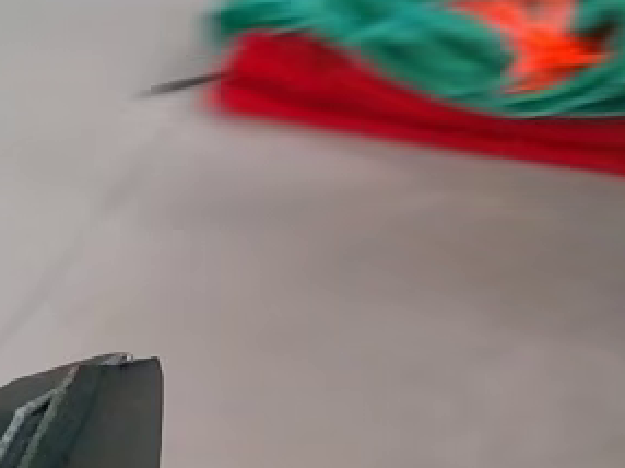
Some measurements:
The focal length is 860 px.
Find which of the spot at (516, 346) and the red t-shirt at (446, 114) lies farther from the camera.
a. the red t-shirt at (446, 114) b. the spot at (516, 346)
a. the red t-shirt at (446, 114)

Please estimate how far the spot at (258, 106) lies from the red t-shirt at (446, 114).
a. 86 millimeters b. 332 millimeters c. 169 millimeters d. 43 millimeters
a. 86 millimeters

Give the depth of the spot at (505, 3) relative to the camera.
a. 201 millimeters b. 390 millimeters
b. 390 millimeters

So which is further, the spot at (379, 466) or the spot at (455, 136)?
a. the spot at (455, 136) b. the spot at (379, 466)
a. the spot at (455, 136)

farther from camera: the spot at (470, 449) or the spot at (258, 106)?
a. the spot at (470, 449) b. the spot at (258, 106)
b. the spot at (258, 106)

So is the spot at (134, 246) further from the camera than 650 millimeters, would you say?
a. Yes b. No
b. No

